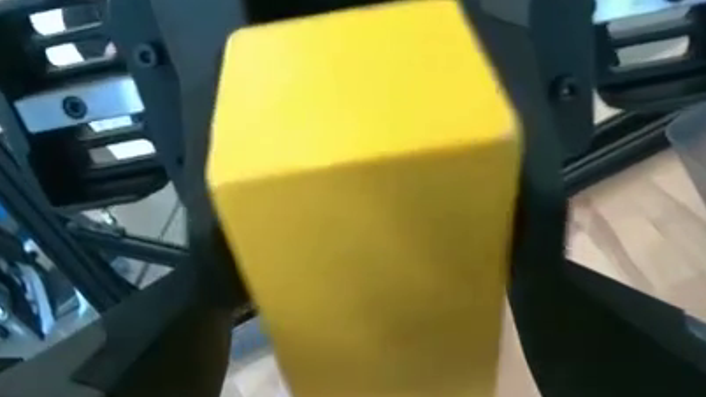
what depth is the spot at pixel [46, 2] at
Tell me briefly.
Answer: Close to 5.4 inches.
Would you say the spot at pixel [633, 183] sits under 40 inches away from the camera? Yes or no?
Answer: yes
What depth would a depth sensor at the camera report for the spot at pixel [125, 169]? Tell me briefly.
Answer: The camera is 6.1 inches from the spot at pixel [125, 169].
